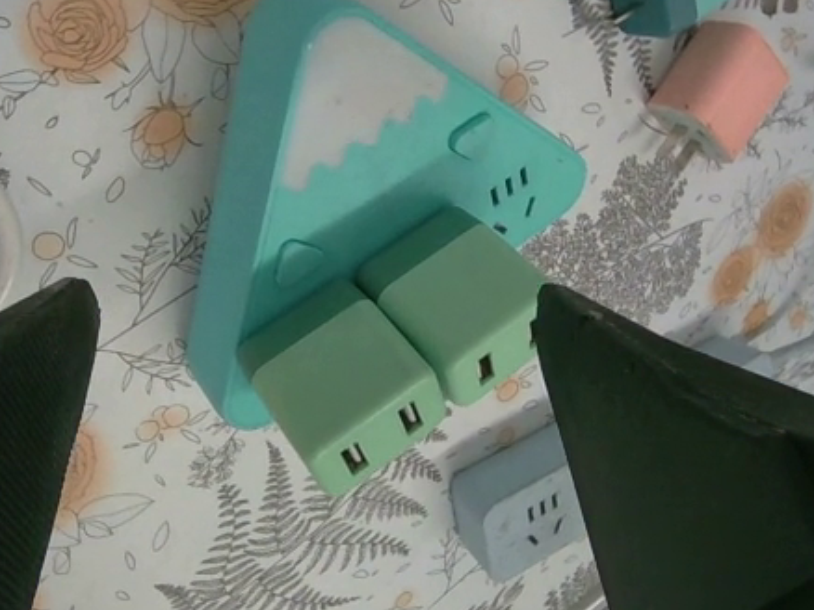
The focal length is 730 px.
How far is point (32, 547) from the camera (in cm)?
11.6
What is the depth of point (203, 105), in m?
0.225
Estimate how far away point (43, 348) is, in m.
0.121
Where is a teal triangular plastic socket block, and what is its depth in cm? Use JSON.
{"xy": [296, 229], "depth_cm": 20.2}
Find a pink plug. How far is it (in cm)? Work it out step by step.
Pixel: (725, 82)
Edges: (670, 69), (757, 128)
Apparent span = √((757 − 670)² + (128 − 69)²) = 105 px
Actual span ≈ 4.4 cm
Distance from the camera = focal length × actual span ÷ apparent span = 730 × 4.4 ÷ 105 = 30.6 cm
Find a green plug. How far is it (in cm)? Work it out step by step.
Pixel: (452, 285)
Edges: (412, 231), (519, 367)
Apparent span = √((519 − 412)² + (367 − 231)²) = 173 px
Actual span ≈ 4.9 cm
Distance from the camera = focal length × actual span ÷ apparent span = 730 × 4.9 ÷ 173 = 20.7 cm
